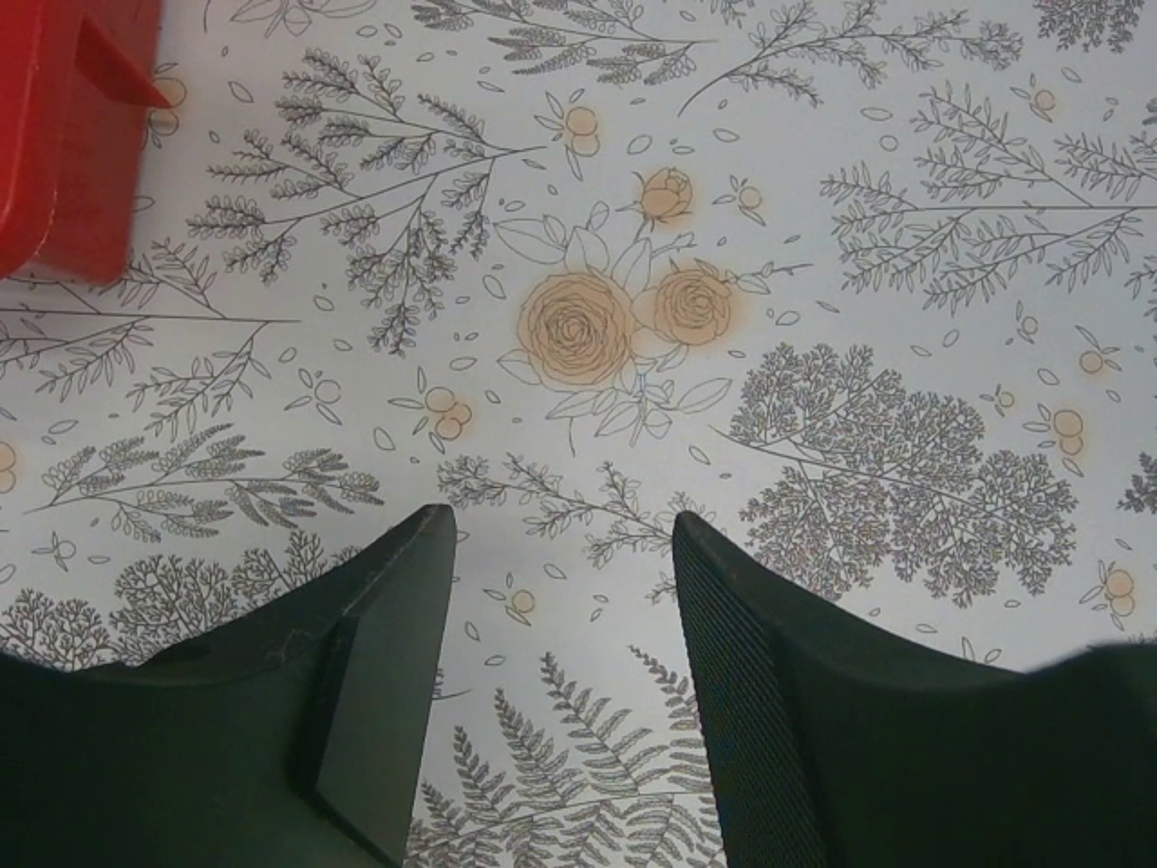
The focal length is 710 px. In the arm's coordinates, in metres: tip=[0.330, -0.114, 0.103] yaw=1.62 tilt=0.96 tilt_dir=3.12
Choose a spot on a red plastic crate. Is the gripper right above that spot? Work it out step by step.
Red plastic crate: pixel (82, 136)
Going straight down, the gripper lands at: (535, 515)
Gap right in the picture ≈ -0.126 m
Gap up in the picture ≈ 0.102 m
Picture right, in the arm's axes = (cos(yaw), sin(yaw)) = (cos(1.62), sin(1.62)) = (-0.049, 0.999)
Picture up, in the arm's axes = (-sin(yaw), cos(yaw)) = (-0.999, -0.049)
Move = gap right · picture right + gap up · picture up = -0.126 · (-0.049, 0.999) + 0.102 · (-0.999, -0.049) = (-0.096, -0.131) m
New position = tip + move = (0.330, -0.114) + (-0.096, -0.131) = (0.234, -0.245) m
Distance to move = √((-0.096)² + (-0.131)²) = 0.162 m
Lined up (within 0.02 m)? 0.162 ≥ 0.02, so no
